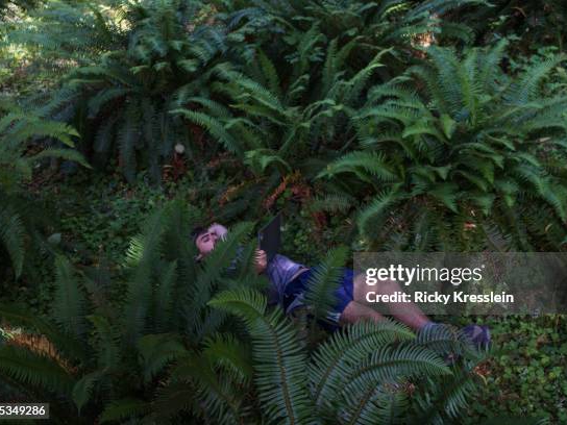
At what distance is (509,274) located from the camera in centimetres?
405

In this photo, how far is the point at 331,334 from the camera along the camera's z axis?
3.73 metres

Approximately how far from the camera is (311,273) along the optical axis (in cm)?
389

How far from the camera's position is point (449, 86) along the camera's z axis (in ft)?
14.9

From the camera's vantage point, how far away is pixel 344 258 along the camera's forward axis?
3.50m

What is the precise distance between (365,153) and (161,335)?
201 cm

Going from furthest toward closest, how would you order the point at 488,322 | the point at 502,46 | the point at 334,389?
the point at 502,46
the point at 488,322
the point at 334,389

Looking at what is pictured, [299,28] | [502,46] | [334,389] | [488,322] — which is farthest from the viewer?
[299,28]

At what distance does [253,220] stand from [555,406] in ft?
7.91

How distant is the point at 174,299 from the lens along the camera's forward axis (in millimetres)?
3693

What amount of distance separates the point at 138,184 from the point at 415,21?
2.94 meters

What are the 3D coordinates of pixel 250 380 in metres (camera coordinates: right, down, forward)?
(-0.17, 0.86, 3.05)

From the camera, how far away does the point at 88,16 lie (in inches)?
225

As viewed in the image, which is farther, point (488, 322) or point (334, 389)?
point (488, 322)

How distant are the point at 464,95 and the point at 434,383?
222 centimetres

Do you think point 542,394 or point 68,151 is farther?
point 68,151

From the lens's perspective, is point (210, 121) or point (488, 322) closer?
point (488, 322)

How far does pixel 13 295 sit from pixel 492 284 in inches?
140

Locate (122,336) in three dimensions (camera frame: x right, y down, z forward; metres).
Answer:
(-0.92, 0.72, 3.45)

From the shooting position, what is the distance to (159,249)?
13.0ft

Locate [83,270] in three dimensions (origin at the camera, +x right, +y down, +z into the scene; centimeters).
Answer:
(-143, 41, 431)

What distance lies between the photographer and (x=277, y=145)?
499cm

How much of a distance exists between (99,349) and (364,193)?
7.42ft
